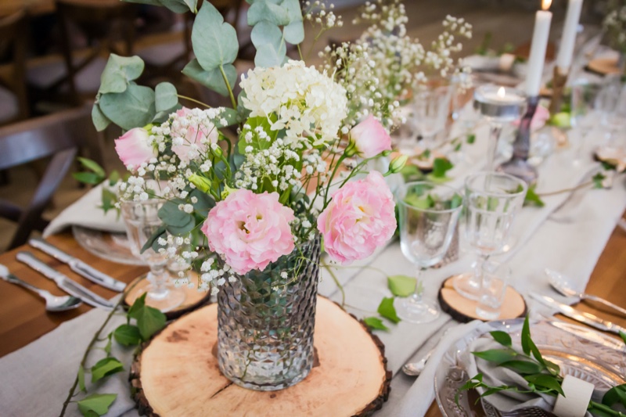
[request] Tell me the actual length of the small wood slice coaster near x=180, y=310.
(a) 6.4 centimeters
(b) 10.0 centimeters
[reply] b
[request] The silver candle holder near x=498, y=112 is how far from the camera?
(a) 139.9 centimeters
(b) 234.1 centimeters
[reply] a
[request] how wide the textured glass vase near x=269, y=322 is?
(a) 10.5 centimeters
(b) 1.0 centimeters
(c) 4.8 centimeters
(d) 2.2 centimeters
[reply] a
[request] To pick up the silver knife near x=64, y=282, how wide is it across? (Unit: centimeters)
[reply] 1.7 centimeters
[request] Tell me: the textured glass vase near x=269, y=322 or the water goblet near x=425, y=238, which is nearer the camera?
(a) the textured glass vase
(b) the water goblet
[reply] a
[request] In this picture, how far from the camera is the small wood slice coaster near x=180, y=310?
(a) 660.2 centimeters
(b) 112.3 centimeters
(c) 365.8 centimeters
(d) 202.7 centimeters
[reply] b
